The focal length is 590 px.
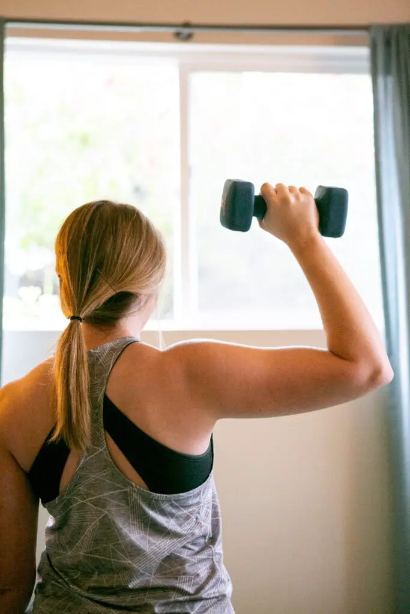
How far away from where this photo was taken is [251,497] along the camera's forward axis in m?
2.21

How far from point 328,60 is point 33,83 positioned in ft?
3.94

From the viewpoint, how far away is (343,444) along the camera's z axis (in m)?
2.25

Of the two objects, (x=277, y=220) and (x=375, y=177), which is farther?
(x=375, y=177)

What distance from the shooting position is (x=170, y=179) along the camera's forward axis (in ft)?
7.91

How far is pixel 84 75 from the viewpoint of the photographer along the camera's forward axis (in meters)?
2.41

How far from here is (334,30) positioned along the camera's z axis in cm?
225

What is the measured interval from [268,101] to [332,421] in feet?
4.29

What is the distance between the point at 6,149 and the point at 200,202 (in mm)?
802

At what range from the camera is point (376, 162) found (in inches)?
86.0

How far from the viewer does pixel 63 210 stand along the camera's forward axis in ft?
7.77

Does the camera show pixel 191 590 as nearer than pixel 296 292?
Yes

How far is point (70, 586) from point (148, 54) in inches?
79.9

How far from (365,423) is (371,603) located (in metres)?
0.67

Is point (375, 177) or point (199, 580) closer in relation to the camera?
point (199, 580)

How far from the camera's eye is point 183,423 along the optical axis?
0.88 metres

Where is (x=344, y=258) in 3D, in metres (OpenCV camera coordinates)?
(0.58, -0.20, 2.44)

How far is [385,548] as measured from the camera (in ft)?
7.30

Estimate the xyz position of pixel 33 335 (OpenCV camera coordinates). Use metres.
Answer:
(-0.64, 0.11, 2.21)

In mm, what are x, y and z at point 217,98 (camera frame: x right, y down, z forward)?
(49, -847, 2406)

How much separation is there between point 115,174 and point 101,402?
1.66 m
